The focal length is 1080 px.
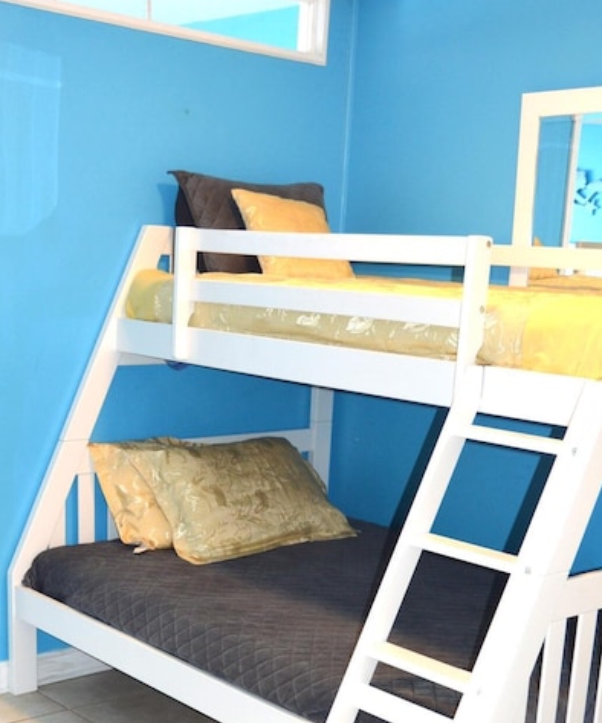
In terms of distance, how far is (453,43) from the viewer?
3.83 meters

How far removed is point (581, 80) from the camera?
11.4 feet

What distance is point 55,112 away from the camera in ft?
11.1

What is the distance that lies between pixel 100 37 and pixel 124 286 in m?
0.78

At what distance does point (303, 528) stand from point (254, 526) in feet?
0.71

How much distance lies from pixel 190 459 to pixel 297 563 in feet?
1.68

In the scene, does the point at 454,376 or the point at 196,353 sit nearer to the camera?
the point at 454,376

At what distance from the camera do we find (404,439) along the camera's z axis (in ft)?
13.4

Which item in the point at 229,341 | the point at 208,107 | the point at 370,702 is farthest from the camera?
the point at 208,107

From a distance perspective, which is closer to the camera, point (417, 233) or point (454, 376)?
point (454, 376)

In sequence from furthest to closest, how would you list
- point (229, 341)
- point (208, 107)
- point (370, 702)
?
point (208, 107) → point (229, 341) → point (370, 702)

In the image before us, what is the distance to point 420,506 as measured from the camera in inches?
95.5

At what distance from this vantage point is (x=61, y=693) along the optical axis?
137 inches

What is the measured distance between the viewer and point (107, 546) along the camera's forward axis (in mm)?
3485

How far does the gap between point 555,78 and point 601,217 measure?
498mm

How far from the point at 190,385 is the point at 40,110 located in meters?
1.11

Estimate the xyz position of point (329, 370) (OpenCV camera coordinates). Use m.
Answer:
(0.07, 0.02, 2.82)

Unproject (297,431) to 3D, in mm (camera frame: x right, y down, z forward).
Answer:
(-15, 278, 4257)

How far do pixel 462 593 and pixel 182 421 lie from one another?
1.27m

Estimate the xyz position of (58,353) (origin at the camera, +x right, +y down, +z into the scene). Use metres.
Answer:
(-0.78, -0.02, 3.50)

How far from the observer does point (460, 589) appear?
10.6ft

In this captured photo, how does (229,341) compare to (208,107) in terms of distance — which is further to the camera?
(208,107)

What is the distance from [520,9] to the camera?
3627mm
